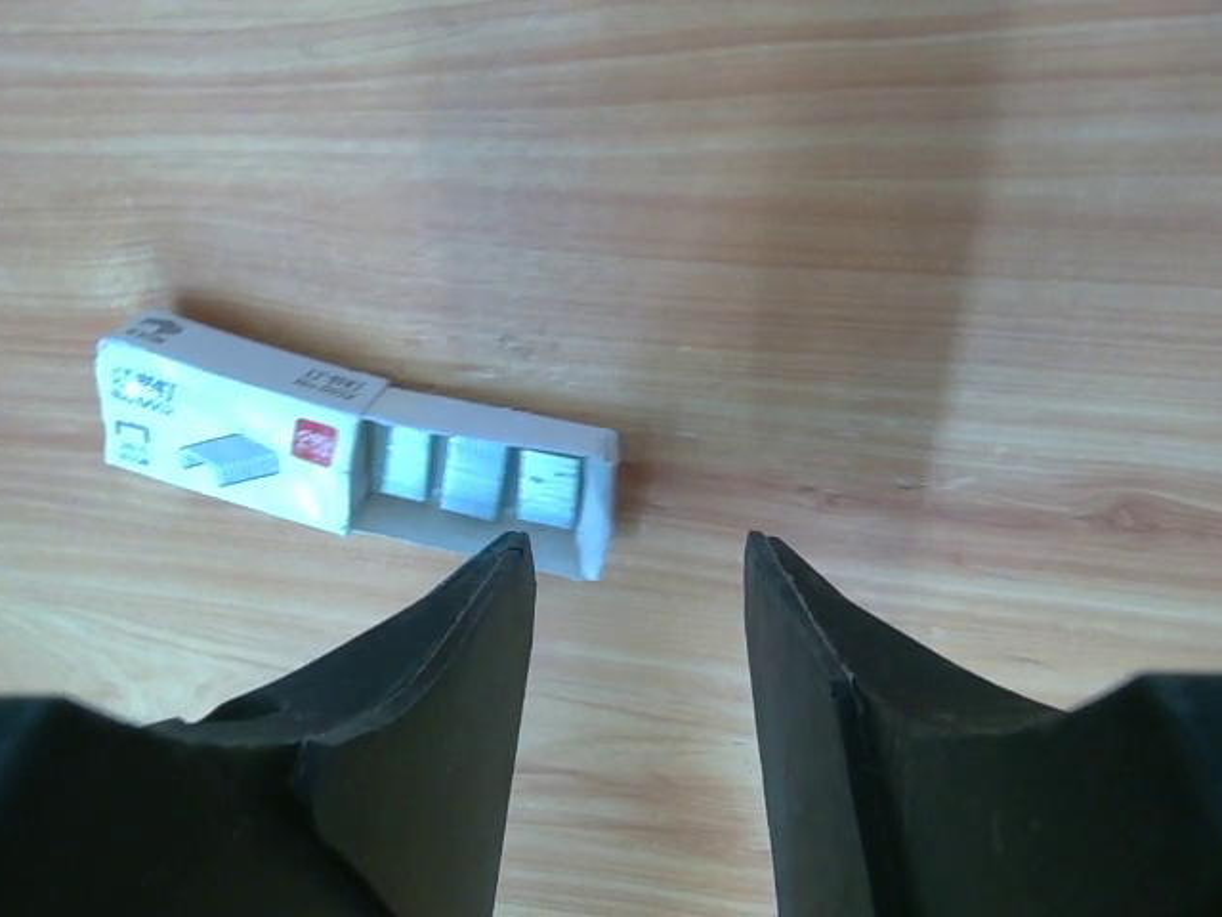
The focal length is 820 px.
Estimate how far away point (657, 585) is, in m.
0.182
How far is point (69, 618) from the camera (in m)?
0.226
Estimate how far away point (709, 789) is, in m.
0.207
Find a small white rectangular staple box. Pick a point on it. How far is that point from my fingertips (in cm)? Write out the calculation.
Where the fingertips would meet: at (604, 553), depth ≈ 14.9 cm
Small white rectangular staple box: at (277, 430), depth ≈ 15.8 cm
Forward = object depth - fingertip depth = 15.8 - 14.9 = 0.9 cm
Right of the fingertips ≈ -6.4 cm
Down from the fingertips ≈ -2.2 cm
Distance = sqrt(forward^2 + right^2 + down^2) = sqrt(0.9^2 + (-6.4)^2 + (-2.2)^2) = 6.8 cm
